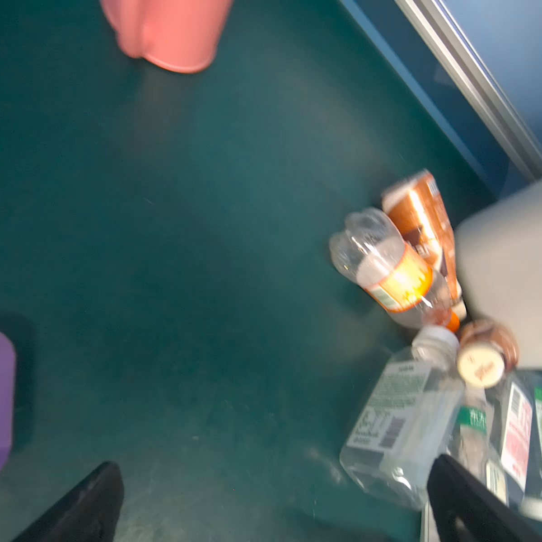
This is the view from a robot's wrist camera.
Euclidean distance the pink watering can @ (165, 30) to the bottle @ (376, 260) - 9 inches
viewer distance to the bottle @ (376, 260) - 10 inches
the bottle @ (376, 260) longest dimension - 5 inches
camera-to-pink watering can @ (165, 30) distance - 9 inches
